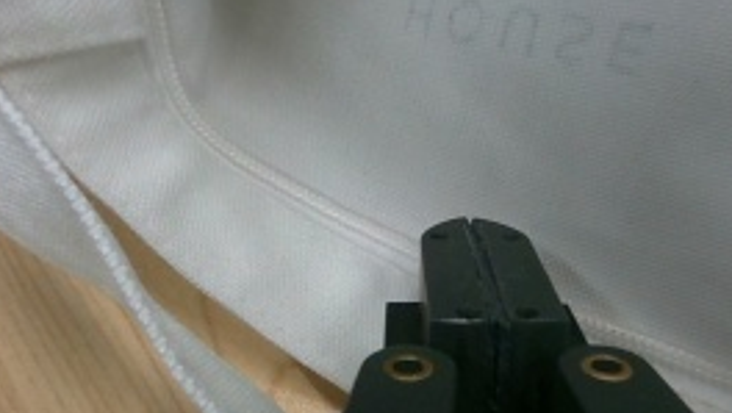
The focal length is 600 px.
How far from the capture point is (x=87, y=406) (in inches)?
4.26

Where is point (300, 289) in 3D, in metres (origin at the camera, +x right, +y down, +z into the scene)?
(-0.011, 0.015, 0.110)

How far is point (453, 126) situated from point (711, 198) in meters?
0.048

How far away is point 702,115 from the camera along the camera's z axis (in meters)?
0.097

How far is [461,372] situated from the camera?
0.076 metres

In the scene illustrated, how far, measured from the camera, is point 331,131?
131 millimetres

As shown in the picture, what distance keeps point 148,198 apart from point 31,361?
0.121 ft

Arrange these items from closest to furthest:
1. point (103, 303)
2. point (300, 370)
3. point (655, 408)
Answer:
point (655, 408) → point (300, 370) → point (103, 303)

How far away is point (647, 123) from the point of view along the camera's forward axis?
104 millimetres

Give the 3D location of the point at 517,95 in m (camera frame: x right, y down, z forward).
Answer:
(0.029, -0.021, 0.114)

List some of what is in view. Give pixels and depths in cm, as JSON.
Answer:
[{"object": "fabric", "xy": [525, 31], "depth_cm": 11.9}]

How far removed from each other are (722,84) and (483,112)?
0.041 meters

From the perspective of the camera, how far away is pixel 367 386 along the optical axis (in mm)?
67

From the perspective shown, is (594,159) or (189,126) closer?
(594,159)

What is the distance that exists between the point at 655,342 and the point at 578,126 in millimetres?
43

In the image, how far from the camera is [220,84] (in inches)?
5.51

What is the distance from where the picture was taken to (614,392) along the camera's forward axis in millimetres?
62
